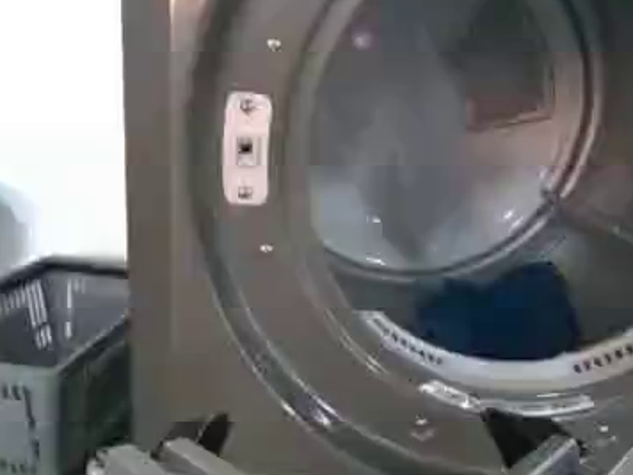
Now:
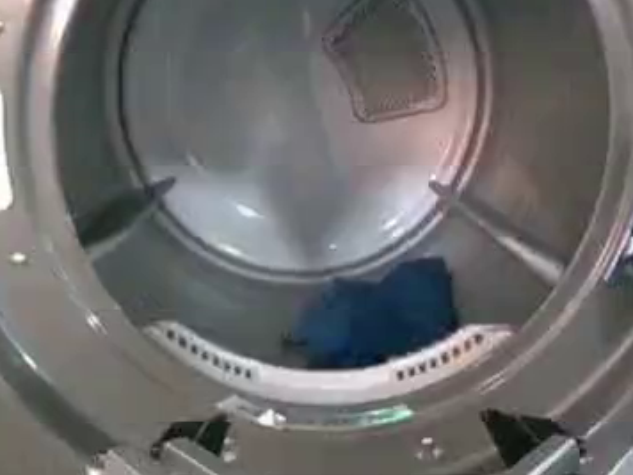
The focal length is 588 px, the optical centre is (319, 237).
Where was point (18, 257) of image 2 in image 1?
[267, 247]
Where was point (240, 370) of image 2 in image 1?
[433, 358]
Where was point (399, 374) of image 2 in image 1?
[575, 367]
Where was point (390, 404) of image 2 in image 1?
[571, 394]
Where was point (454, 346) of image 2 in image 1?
[627, 343]
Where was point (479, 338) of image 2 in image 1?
out of view
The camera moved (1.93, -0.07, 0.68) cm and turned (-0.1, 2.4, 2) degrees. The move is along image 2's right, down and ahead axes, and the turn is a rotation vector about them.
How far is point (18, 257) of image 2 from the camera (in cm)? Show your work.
Match in image 1: (267, 247)
Lens distortion: small
With the camera's turn undone = (267, 247) rotated by (0.1, -2.4, -2) degrees = (242, 248)
Disparity in x = 242 - 18 = 224 px
Pixels from centre = 242 - 319 = -77 px
Depth = (focal length * move right - pixels from centre * move ahead) / disparity = (588 * 1.93 - (-77) * 0.68) / 224 = (1134.84 - (-52.36)) / 224 = 1187.2 / 224 = 5.3 cm
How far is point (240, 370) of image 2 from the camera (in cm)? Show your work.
Match in image 1: (433, 358)
Lens distortion: small
With the camera's turn undone = (433, 358) rotated by (0.1, -2.4, -2) degrees = (412, 352)
Disparity in x = 412 - 240 = 172 px
Pixels from centre = 412 - 319 = 93 px
Depth = (focal length * move right - pixels from centre * move ahead) / disparity = (588 * 1.93 - 93 * 0.68) / 172 = (1134.84 - 63.24) / 172 = 1071.6 / 172 = 6.2 cm
